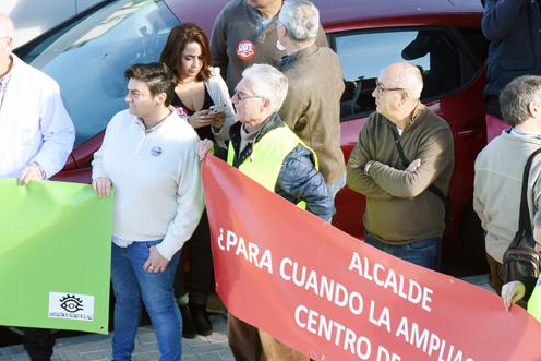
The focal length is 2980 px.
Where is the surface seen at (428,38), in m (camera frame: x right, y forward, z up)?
(0.88, 16.69, 0.80)

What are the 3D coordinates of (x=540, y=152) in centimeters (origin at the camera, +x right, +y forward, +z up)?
(121, 1328, 13)

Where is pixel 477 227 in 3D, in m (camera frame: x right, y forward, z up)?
(1.18, 16.91, -0.27)

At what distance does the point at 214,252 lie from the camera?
46.9ft

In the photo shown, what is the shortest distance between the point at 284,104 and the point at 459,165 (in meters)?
2.22

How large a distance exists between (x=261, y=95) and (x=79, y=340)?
10.7 ft

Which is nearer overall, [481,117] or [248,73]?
[248,73]

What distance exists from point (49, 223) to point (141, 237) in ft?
1.48

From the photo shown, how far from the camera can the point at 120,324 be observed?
15.2 m

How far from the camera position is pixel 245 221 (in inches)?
543

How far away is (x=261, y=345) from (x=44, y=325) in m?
1.11

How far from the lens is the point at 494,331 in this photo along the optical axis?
39.6ft

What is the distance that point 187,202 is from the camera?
14.2 metres

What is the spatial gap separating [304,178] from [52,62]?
3.81 metres

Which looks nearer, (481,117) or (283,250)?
(283,250)

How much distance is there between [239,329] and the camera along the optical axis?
14.5 metres

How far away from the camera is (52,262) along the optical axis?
1453 cm

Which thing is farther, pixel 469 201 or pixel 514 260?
pixel 469 201

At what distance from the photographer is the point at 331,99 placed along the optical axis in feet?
48.5

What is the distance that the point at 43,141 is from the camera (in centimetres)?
1483

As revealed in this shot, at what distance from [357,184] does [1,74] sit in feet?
6.06
